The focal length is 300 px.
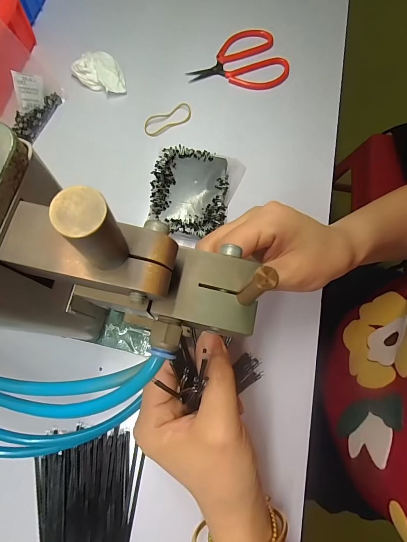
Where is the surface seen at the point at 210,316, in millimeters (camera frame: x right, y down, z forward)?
(3, 18, 117)

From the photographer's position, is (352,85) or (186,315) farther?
(352,85)

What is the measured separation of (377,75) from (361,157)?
352mm

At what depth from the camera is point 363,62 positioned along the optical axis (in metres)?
0.502

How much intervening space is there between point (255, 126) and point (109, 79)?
208mm

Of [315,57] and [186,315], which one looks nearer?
[186,315]

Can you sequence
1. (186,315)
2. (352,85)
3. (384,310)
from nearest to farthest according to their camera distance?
(186,315), (384,310), (352,85)

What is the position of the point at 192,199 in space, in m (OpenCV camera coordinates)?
(-0.011, -0.068, 0.282)

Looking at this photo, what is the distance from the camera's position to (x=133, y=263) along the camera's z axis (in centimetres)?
9.9

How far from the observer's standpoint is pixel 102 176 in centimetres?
36.9

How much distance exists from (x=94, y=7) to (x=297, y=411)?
2.204 feet

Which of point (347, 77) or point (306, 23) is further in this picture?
point (347, 77)

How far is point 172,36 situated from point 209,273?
60.3cm

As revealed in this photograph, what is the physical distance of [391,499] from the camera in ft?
0.768

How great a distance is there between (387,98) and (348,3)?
9.34 inches

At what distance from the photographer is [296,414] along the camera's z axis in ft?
0.861

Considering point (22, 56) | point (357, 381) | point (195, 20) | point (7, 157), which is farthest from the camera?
point (195, 20)

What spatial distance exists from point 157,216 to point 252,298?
0.180 metres

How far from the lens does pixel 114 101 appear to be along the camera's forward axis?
32.8 cm

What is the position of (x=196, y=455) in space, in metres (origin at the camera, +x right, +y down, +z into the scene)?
(-0.004, 0.103, 0.171)

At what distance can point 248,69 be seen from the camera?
0.350m

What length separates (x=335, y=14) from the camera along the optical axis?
0.415m

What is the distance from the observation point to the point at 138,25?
1.722 ft
